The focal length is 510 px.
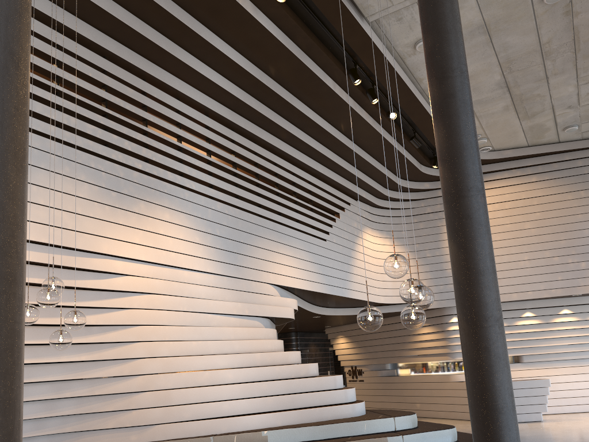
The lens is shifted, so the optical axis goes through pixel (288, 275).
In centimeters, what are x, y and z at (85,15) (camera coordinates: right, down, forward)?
(-216, -276, 538)

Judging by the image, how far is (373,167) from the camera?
10705mm

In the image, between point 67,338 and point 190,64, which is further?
point 190,64

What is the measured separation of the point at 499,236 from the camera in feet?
39.0

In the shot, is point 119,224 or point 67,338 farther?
point 119,224

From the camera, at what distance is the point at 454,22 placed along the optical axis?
4790 millimetres

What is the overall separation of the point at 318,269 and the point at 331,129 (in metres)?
2.52

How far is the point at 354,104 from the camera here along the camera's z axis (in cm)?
855

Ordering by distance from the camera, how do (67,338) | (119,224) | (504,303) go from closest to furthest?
1. (67,338)
2. (119,224)
3. (504,303)

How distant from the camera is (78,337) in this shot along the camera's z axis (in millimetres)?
5193

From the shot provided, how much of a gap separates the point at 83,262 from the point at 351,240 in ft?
22.4

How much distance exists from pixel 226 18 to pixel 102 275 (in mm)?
3421

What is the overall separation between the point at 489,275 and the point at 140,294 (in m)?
3.63

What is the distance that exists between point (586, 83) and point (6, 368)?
1064 cm

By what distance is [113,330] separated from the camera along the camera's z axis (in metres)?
5.42

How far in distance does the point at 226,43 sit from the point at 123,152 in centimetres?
205

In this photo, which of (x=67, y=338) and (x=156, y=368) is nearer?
(x=67, y=338)

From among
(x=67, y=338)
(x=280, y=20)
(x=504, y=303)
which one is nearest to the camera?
(x=67, y=338)

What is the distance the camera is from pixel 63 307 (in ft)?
16.8

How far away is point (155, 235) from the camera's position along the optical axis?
5.92 metres

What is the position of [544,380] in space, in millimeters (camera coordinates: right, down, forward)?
(5720, 2342, 11339)

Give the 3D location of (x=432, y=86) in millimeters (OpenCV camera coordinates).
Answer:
(1365, -1796, 4801)

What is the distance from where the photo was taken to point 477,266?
172 inches
